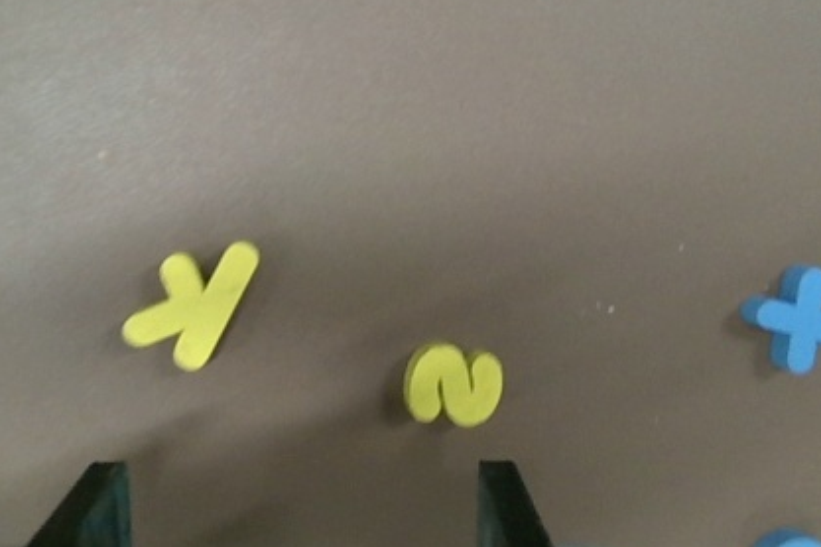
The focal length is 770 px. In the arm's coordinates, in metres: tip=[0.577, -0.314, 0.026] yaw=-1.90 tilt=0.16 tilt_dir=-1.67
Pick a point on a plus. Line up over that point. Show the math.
Plus: pixel (794, 317)
Going straight down, the gripper lands at: (291, 438)
Offset right in the picture ≈ 0.142 m
Offset up in the picture ≈ 0.024 m
Picture right, in the arm's axes = (cos(yaw), sin(yaw)) = (cos(-1.90), sin(-1.90)) = (-0.323, -0.946)
Picture up, in the arm's axes = (-sin(yaw), cos(yaw)) = (0.946, -0.323)
Move = offset right * picture right + offset up * picture up = 0.142 * (-0.323, -0.946) + 0.024 * (0.946, -0.323) = (-0.023, -0.142) m
New position = tip + move = (0.577, -0.314) + (-0.023, -0.142) = (0.554, -0.456) m
Length of the move = sqrt((-0.023)^2 + (-0.142)^2) = 0.144 m
Lined up before the move (within 0.02 m)? 0.144 >= 0.02, so no
